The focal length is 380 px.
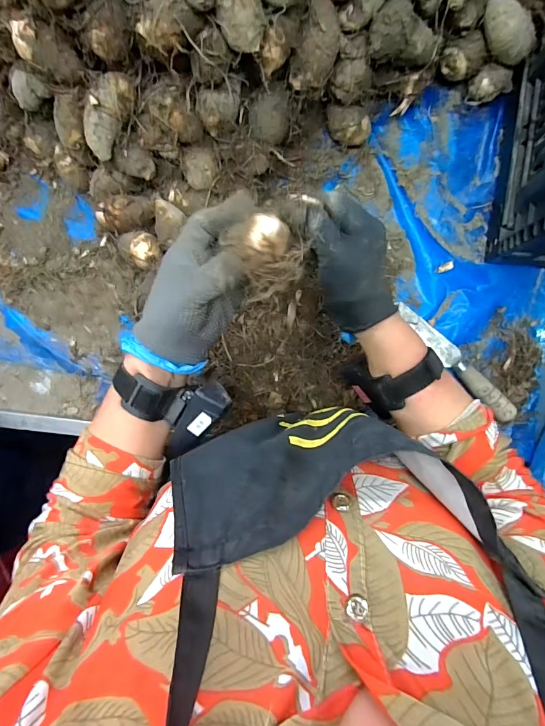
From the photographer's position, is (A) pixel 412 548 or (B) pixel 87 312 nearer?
(A) pixel 412 548

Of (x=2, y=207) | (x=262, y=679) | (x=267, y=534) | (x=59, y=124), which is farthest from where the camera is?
(x=2, y=207)

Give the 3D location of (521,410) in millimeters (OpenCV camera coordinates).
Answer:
(329, 63, 496)

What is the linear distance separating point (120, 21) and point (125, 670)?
1.530 ft

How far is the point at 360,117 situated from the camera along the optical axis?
0.439 m

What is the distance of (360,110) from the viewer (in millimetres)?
436

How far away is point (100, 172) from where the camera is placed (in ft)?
1.431

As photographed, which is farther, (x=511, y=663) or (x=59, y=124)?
(x=59, y=124)

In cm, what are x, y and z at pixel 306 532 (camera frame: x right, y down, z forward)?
(2.0, 10.1, 22.4)

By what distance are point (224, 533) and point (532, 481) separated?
0.831 feet

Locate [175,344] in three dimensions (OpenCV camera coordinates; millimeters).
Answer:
(-82, -15, 316)

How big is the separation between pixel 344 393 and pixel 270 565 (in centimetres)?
29.1

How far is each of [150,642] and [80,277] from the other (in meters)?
0.414

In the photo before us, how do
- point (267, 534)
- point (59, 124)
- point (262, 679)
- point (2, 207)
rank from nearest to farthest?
1. point (262, 679)
2. point (267, 534)
3. point (59, 124)
4. point (2, 207)

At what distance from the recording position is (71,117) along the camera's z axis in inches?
15.30

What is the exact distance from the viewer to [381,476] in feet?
0.884

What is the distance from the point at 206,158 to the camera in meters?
0.411

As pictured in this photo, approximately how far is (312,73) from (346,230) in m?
0.180

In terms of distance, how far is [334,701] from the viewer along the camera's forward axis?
153 mm

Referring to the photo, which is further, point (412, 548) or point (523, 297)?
point (523, 297)

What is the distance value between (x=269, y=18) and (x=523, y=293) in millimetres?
427

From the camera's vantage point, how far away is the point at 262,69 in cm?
35.7

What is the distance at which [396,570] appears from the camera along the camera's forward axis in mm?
207
